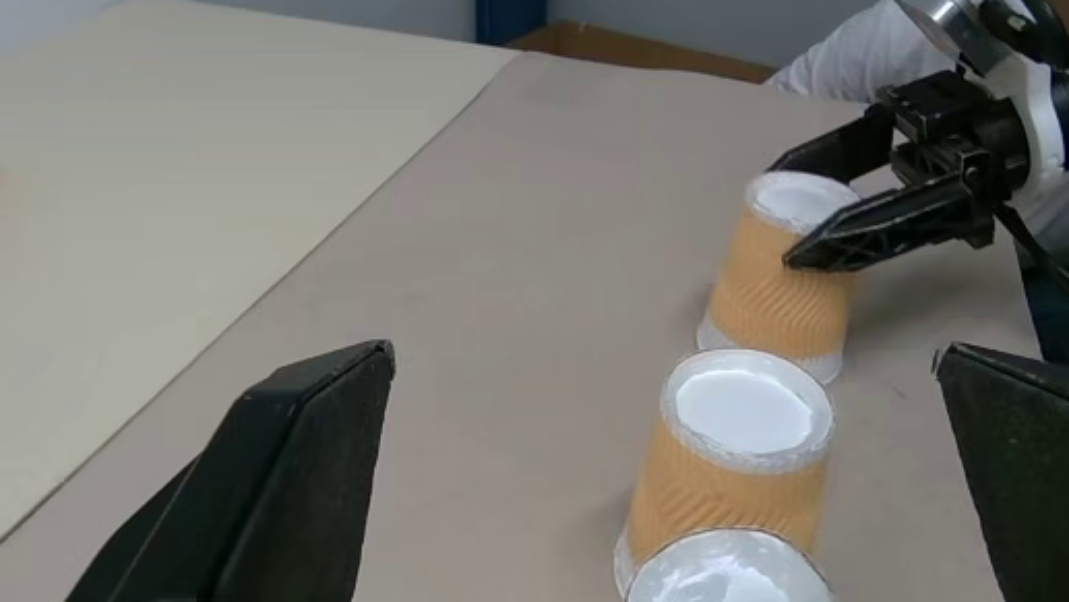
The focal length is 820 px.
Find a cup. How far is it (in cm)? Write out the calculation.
Position in the image: (766, 307)
Edge pixels: (731, 254), (852, 288)
Span in the image = sqrt((852 - 731)^2 + (288 - 254)^2) = 126 px
Physical span ≈ 5.6 cm
Depth = focal length * physical span / span in the image = 820 * 5.6 / 126 = 36.4 cm
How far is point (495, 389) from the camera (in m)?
0.362
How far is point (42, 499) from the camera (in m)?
0.300
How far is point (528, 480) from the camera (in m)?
0.320
